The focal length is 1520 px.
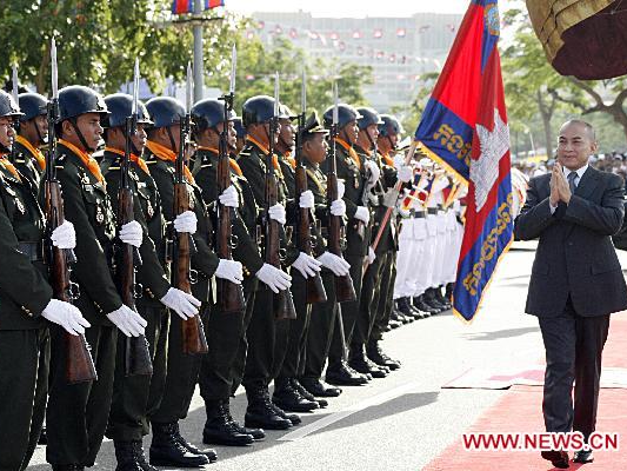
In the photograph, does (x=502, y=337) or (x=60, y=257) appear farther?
(x=502, y=337)

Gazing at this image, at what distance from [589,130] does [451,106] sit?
3.57m

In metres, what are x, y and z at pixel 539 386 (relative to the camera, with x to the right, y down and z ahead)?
(1.60, 1.07, 10.80)

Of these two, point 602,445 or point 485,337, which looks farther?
point 485,337

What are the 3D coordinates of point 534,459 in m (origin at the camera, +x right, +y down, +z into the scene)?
(1.18, 1.20, 8.16)

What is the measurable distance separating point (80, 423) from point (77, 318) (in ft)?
2.52

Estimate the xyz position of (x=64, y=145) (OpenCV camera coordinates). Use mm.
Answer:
(-1198, -432, 7312)

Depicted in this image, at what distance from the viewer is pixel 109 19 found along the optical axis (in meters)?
18.1

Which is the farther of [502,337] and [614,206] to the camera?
[502,337]

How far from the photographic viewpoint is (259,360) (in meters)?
9.61

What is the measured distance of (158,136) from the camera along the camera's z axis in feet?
27.8

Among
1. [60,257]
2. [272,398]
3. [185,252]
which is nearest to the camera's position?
[60,257]

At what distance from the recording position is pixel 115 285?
7354mm

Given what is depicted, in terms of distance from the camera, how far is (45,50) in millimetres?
17266

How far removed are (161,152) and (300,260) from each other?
70.6 inches

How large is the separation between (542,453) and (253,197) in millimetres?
2556

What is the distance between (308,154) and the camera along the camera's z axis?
10821mm

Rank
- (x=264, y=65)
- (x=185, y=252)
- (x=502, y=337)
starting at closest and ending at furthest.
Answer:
(x=185, y=252) → (x=502, y=337) → (x=264, y=65)

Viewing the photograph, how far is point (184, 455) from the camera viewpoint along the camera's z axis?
813 centimetres

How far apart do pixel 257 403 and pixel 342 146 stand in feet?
9.82

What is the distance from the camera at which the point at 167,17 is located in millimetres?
19497

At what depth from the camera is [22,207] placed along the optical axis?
6.57 metres

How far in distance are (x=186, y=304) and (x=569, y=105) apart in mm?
46534
